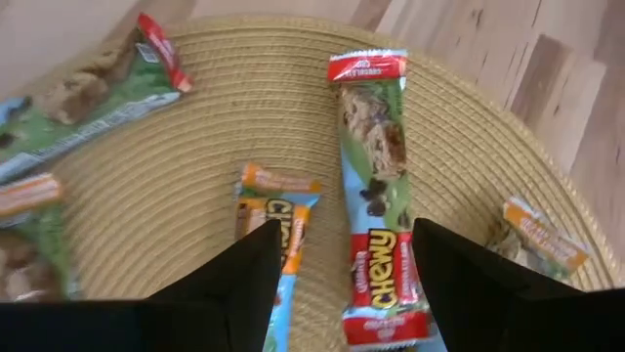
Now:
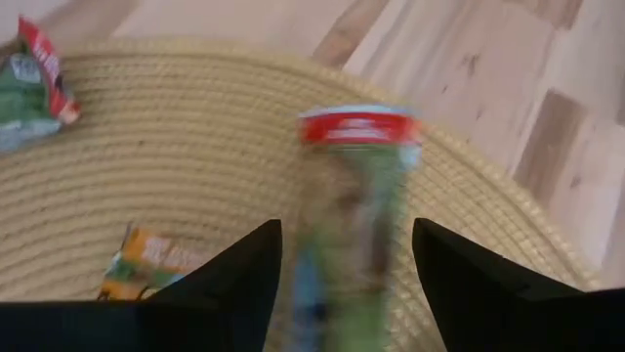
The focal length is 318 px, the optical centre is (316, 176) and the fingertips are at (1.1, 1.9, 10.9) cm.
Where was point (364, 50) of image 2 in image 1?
[392, 13]
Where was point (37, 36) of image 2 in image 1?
[151, 26]
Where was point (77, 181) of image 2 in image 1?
[195, 135]
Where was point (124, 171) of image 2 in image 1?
[226, 125]
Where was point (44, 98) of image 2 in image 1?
[165, 74]
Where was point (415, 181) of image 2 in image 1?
[438, 115]
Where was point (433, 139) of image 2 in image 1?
[450, 82]
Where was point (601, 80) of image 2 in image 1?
[583, 23]
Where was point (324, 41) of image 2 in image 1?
[358, 9]
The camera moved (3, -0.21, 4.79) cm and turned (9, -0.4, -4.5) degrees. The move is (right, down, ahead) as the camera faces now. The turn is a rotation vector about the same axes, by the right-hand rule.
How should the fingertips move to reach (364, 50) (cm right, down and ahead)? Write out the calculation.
Match in image 1: (392, 13)
Lens distortion: small
Without the rotation = (392, 13) rotated by (-9, 0.4, 4.5) degrees = (399, 78)
Disparity in x = 399 - 364 = 35 px
Pixels from centre = 399 - 316 = 83 px
Depth = (focal length * move right - pixels from centre * move ahead) / disparity = (318 * 3 - 83 * 4.79) / 35 = (954 - 397.57) / 35 = 556.43 / 35 = 15.9 cm
Right of the camera = (x - centre x) * depth / focal length = (364 - 316) * 15.9 / 318 = 2.4 cm
Down from the camera = (y - centre y) * depth / focal length = (50 - 176) * 15.9 / 318 = -6.3 cm
From the fingertips = (right, down, depth) - fingertips = (2.4, -6.3, 15.9) - (1.1, 1.9, 10.9) = (1.3, -8.2, 5.0) cm
Between the fingers? no
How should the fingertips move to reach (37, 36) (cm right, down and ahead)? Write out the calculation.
Match in image 1: (151, 26)
Lens distortion: small
Without the rotation = (151, 26) rotated by (-9, 0.4, 4.5) degrees = (173, 72)
Disparity in x = 173 - 37 = 136 px
Pixels from centre = 173 - 316 = -143 px
Depth = (focal length * move right - pixels from centre * move ahead) / disparity = (318 * 3 - (-143) * 4.79) / 136 = (954 - (-684.97)) / 136 = 1638.97 / 136 = 12.1 cm
Right of the camera ~ -10.8 cm
Down from the camera ~ -5.4 cm
From the fingertips = (right, down, depth) - fingertips = (-10.8, -5.4, 12.1) - (1.1, 1.9, 10.9) = (-11.9, -7.3, 1.2) cm
Between the fingers? no
